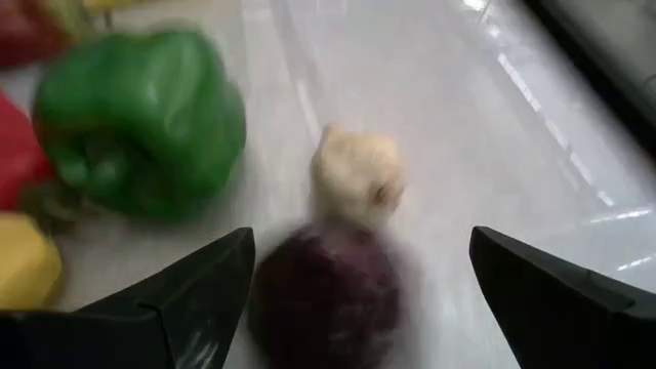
### TCP to the red pepper at (26,169), side/vertical/depth components?
Left: 5.6 inches, up: 0.5 inches, forward: 1.5 inches.

